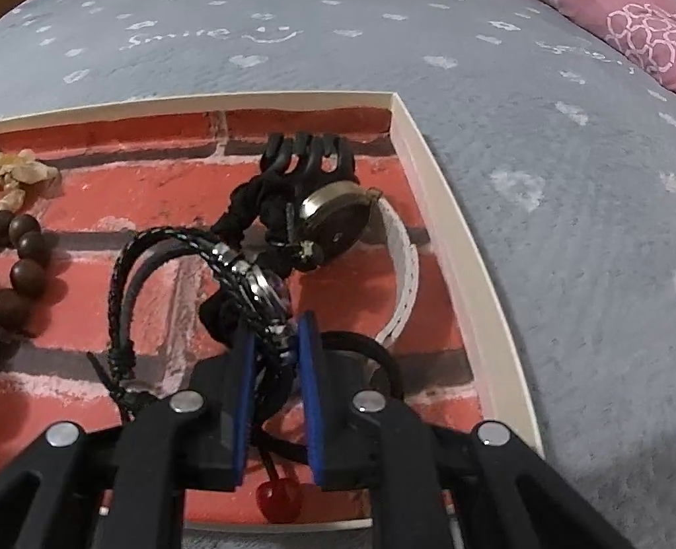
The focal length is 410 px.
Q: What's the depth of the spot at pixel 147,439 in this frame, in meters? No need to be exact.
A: 0.07
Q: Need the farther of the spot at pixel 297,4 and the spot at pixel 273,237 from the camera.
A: spot at pixel 297,4
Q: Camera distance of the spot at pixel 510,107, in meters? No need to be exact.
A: 0.32
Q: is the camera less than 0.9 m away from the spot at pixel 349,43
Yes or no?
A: Yes.
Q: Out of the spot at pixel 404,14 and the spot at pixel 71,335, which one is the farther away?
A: spot at pixel 404,14
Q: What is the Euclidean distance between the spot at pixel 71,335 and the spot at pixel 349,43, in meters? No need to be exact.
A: 0.42
